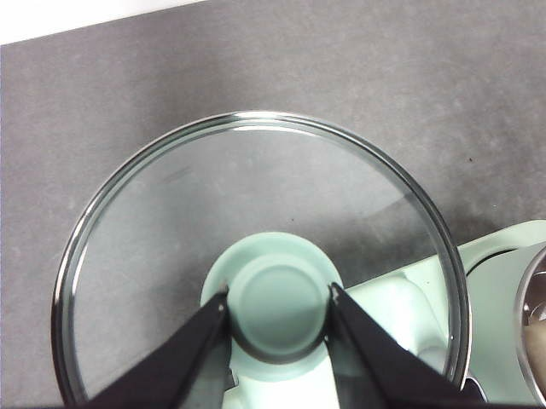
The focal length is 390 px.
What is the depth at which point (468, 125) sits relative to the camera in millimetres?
464

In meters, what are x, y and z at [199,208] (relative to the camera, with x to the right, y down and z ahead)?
(-0.083, 0.003, 0.403)

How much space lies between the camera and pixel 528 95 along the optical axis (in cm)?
48.5

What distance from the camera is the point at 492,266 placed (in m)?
0.327

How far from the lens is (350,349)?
89mm

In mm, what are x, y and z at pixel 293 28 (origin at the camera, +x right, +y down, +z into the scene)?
(17, -216, 475)

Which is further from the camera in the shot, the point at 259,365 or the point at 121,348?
the point at 121,348

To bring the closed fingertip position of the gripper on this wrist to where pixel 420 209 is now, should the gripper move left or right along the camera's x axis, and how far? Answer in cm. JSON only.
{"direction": "right", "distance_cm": 5.7}

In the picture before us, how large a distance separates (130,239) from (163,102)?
156mm

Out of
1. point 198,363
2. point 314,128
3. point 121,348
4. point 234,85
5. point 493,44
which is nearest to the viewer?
point 198,363

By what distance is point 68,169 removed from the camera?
39.8 centimetres

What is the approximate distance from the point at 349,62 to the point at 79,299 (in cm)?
39.2

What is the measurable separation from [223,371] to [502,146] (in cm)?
46.6

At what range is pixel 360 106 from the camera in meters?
0.455

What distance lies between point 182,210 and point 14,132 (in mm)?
191

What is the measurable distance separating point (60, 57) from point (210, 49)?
0.163m

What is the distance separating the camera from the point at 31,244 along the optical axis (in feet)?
1.229

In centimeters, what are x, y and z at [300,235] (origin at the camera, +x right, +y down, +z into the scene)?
(2.3, 3.2, 40.8)

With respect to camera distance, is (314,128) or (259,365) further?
(314,128)

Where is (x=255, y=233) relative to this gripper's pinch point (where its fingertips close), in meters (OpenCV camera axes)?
(-0.026, 0.000, 0.279)

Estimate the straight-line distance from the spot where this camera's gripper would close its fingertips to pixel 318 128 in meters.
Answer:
0.078

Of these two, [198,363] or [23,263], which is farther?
[23,263]

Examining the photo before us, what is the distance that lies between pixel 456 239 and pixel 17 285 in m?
0.444

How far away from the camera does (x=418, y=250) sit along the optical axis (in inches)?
16.45

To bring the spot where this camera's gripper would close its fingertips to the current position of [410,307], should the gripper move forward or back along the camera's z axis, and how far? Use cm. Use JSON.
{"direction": "forward", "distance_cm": 18.7}

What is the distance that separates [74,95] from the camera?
0.420 meters

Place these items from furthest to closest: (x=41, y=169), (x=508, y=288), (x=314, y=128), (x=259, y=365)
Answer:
(x=41, y=169) > (x=508, y=288) > (x=314, y=128) > (x=259, y=365)
